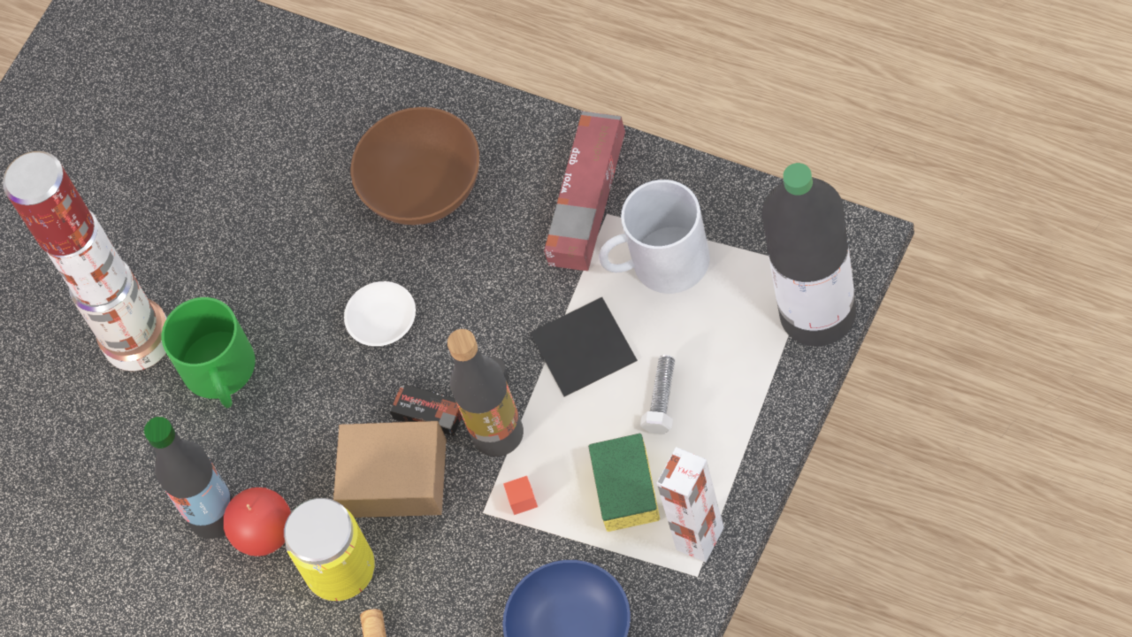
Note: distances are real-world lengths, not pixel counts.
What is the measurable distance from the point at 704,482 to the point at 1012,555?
0.982 m

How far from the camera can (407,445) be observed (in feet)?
10.256

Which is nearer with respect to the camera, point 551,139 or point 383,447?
point 383,447

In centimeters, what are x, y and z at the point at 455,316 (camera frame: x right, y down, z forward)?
(-12.9, -0.3, 325.1)

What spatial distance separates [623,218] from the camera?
3.152 meters

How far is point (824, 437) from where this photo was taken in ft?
12.845

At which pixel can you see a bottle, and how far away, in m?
[188, 479], 3.037 m

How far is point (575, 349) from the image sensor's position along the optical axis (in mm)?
3204

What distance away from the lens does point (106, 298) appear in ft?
10.328

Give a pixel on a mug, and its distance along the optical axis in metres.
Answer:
[661, 237], 3.253 metres

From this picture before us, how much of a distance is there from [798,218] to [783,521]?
3.306 feet

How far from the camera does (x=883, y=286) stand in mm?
3188

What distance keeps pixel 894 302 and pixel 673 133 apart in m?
0.443

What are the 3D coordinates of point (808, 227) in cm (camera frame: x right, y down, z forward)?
(25.7, -9.6, 294.4)

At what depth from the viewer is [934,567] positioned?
380.1cm

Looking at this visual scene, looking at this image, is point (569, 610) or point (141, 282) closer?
point (569, 610)

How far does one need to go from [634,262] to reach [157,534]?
62.9cm

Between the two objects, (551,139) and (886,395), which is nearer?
(551,139)

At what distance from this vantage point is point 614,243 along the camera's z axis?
3.158 metres
